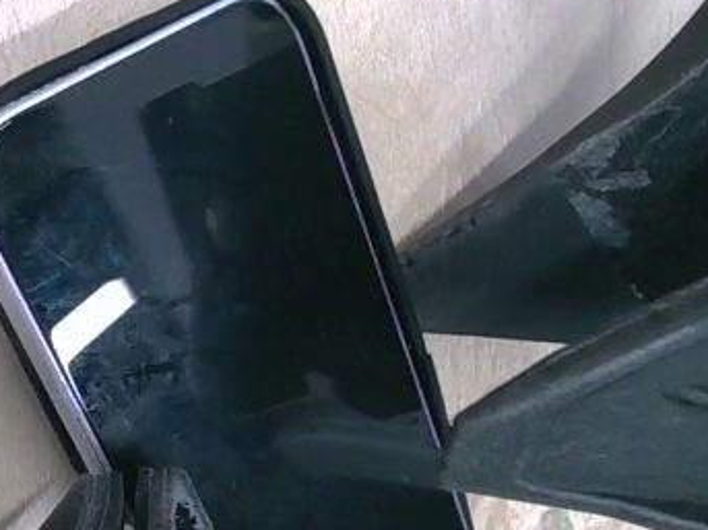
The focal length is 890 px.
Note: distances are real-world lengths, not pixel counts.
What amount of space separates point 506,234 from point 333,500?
6.6cm

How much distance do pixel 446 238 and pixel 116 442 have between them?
8.5 centimetres

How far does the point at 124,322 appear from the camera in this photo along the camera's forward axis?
0.139m

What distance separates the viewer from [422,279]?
0.638ft

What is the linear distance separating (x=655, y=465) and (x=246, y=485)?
0.068 m

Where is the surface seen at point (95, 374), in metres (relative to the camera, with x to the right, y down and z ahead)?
(-0.041, 0.017, 0.136)

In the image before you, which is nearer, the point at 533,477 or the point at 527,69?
the point at 533,477

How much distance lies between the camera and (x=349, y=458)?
17.6 cm

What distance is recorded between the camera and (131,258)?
139mm

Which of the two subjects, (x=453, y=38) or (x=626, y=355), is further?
(x=453, y=38)

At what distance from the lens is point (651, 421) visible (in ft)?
0.484

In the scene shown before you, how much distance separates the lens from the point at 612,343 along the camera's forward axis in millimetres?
147

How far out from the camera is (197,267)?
148 millimetres

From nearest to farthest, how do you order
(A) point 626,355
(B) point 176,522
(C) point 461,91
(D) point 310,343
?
(B) point 176,522
(A) point 626,355
(D) point 310,343
(C) point 461,91

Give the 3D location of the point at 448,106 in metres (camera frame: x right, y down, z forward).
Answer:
(0.021, -0.037, 0.219)

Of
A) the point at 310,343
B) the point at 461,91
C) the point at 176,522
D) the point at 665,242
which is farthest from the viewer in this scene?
the point at 461,91

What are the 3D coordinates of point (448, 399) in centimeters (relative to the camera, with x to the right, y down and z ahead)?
(2.3, 3.4, 22.7)

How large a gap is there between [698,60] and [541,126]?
0.188ft

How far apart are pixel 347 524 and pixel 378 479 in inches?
0.45

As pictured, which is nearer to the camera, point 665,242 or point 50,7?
point 50,7

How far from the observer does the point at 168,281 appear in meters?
0.144

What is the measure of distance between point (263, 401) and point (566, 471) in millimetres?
52

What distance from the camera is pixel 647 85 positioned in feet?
0.645
